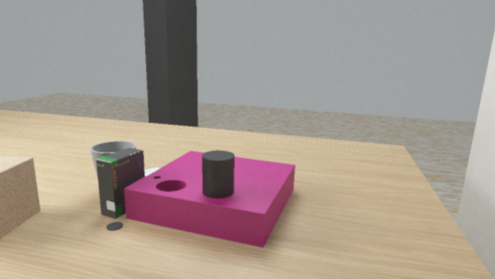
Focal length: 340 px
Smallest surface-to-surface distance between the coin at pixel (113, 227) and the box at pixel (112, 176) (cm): 1.0
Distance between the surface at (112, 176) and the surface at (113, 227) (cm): 6.7
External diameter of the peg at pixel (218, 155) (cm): 4.3
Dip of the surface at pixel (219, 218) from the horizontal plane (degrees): 90
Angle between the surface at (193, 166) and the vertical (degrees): 90
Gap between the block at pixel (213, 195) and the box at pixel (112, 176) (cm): 0.6
